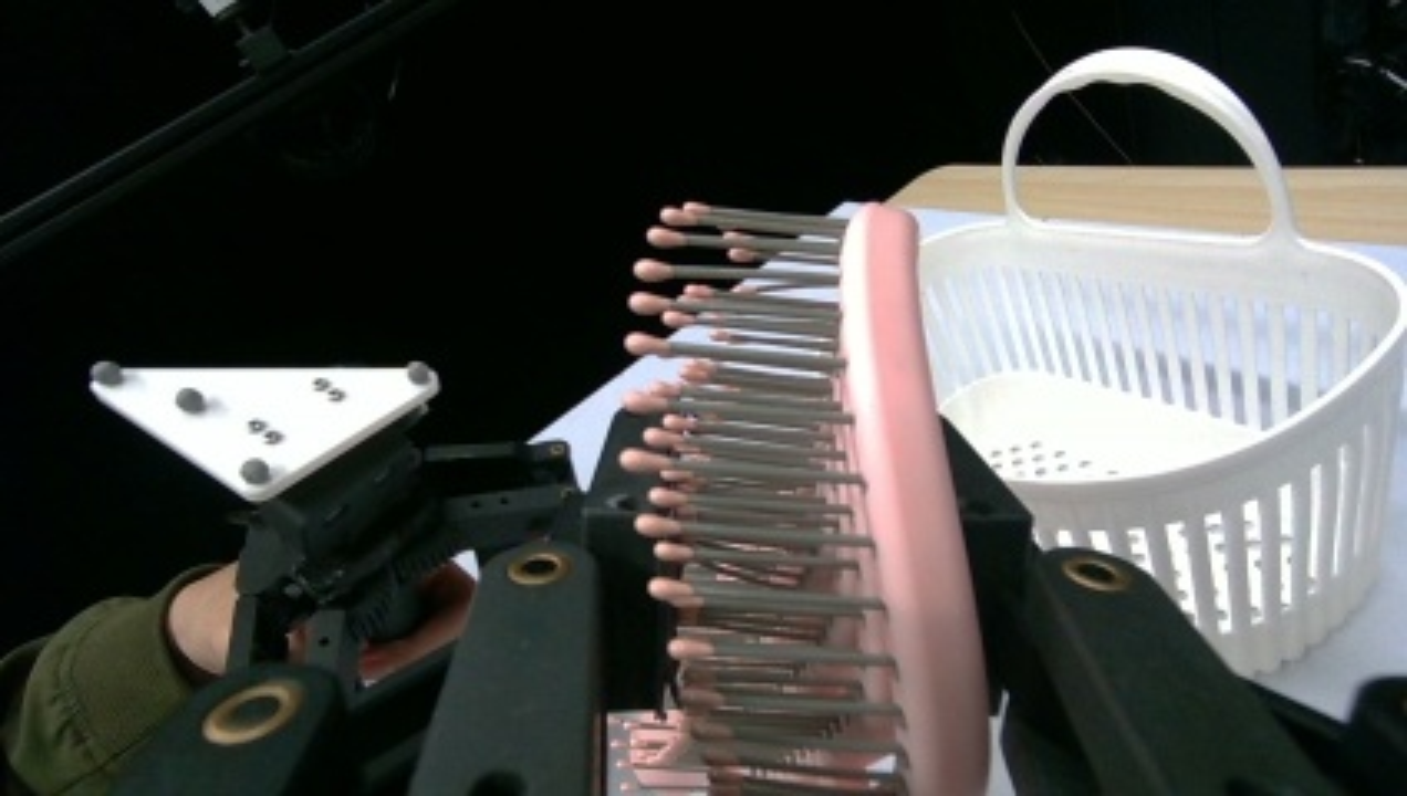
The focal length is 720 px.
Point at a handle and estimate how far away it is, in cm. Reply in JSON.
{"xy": [1126, 64], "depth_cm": 19.1}
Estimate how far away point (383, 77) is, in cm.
87.8
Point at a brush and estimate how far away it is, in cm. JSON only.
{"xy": [798, 519], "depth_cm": 7.9}
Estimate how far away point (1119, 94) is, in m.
1.158
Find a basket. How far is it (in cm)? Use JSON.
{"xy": [1169, 359], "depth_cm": 24.6}
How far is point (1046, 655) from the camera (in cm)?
6.7
